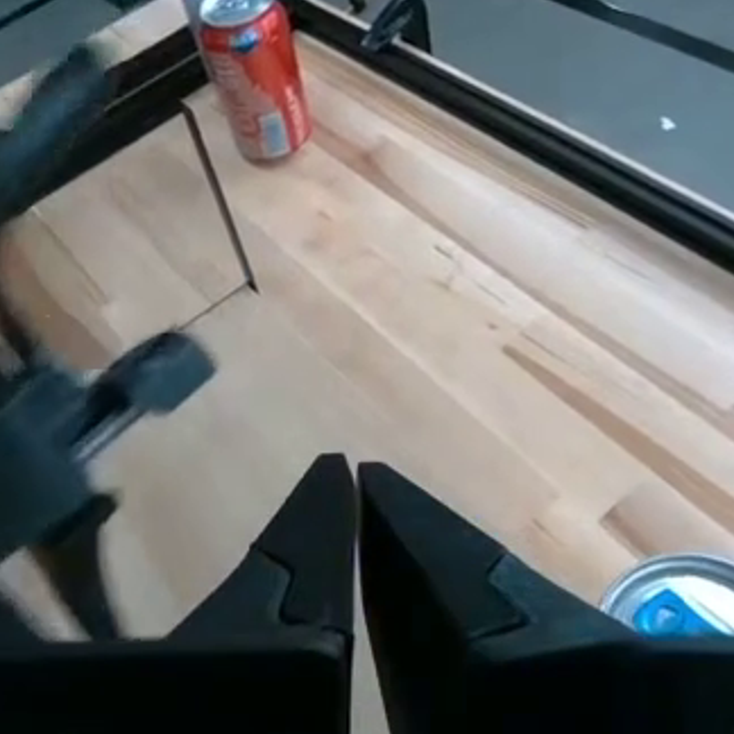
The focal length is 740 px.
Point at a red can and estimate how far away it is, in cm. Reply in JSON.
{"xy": [248, 44], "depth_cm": 51.6}
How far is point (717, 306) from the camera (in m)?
0.44
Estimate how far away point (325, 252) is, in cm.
53.3
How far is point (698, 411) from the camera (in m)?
0.41
